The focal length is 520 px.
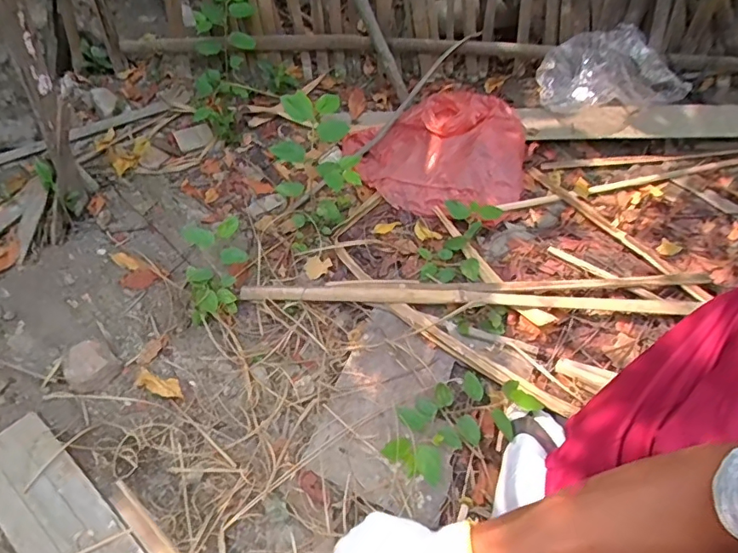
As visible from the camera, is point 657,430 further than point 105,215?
No

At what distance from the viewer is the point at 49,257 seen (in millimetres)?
953

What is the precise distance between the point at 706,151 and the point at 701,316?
85.2cm

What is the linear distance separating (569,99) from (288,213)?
68.8 centimetres

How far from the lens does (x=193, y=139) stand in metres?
1.213

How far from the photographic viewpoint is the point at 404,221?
1.081 m

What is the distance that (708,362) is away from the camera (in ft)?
1.699

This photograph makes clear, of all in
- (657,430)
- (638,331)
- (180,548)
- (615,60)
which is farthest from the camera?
(615,60)

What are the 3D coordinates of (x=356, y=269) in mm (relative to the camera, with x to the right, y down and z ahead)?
(-25, -14, 995)

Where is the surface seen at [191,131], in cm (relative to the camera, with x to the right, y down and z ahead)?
(-42.4, -34.5, 121.8)

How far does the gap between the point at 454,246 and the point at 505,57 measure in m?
0.609

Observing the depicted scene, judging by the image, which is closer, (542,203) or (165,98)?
(542,203)

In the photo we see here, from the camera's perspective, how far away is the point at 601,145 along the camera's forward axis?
1.191m

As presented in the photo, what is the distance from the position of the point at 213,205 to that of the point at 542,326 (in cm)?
71.7

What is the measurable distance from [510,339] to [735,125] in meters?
0.802

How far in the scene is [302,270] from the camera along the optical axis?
99.9 centimetres

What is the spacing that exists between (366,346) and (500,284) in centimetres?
27.9

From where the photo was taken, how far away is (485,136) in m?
1.131

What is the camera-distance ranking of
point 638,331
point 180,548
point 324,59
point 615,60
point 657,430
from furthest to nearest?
point 324,59, point 615,60, point 638,331, point 180,548, point 657,430

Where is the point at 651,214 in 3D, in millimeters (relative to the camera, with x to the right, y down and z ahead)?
(593, -130, 1103)

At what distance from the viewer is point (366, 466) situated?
2.490 feet

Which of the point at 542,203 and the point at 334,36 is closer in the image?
the point at 542,203

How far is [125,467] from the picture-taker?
734 millimetres
